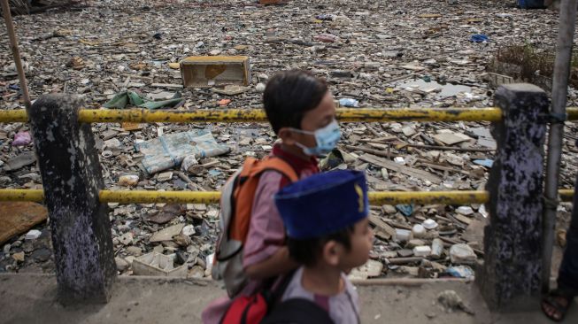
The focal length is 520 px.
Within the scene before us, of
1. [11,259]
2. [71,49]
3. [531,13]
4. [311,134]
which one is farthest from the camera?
[531,13]

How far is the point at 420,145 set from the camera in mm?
6898

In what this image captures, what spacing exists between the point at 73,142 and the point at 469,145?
5379mm

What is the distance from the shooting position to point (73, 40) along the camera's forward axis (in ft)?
48.0

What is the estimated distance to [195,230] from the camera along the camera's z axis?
5.21 meters

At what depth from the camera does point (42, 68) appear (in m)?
11.5

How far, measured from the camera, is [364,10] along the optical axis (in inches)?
703

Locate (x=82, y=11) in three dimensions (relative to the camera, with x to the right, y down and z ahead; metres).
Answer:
(-7.94, -5.81, 20.14)

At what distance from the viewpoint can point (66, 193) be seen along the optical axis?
296cm

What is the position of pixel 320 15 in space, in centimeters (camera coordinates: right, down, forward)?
(101, -466, 1666)

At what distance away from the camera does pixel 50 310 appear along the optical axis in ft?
10.3

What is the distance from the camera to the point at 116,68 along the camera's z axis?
1126 centimetres

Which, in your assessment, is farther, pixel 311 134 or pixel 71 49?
pixel 71 49

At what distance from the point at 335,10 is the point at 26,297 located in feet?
53.2

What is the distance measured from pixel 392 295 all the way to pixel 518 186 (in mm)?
994

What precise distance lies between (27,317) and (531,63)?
8682 mm

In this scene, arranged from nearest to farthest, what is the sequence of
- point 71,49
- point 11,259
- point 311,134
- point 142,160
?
point 311,134 < point 11,259 < point 142,160 < point 71,49

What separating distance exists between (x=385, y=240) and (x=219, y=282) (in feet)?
6.64

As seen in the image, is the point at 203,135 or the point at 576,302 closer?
the point at 576,302

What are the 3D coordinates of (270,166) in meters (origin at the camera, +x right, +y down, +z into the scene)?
(-0.07, 0.02, 1.94)

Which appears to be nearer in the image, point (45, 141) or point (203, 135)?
point (45, 141)

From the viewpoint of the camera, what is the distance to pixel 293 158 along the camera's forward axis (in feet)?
6.68

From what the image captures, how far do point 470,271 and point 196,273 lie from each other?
229 centimetres
